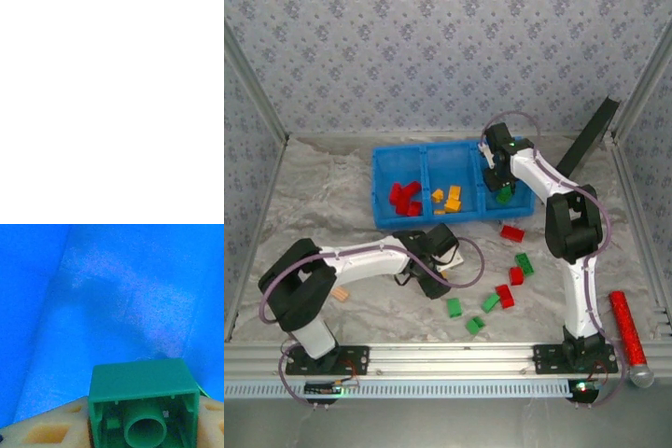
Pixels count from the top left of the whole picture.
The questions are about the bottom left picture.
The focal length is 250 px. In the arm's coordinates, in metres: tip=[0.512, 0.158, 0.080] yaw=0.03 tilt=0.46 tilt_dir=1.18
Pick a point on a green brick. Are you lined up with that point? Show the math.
Green brick: pixel (144, 406)
Going straight down, the gripper lands at: (144, 408)
Gap right in the picture ≈ -0.003 m
Gap up in the picture ≈ 0.008 m
Picture right, in the arm's axes = (cos(yaw), sin(yaw)) = (cos(0.03), sin(0.03)) = (1.000, 0.030)
Picture up, in the arm's axes = (-sin(yaw), cos(yaw)) = (-0.030, 1.000)
Move = gap right · picture right + gap up · picture up = -0.003 · (1.000, 0.030) + 0.008 · (-0.030, 1.000) = (-0.003, 0.008) m
New position = tip + move = (0.512, 0.158) + (-0.003, 0.008) = (0.509, 0.166) m
Length of the move = √((-0.003)² + 0.008²) = 0.009 m
Lined up (within 0.02 m)? 0.009 < 0.02, so yes
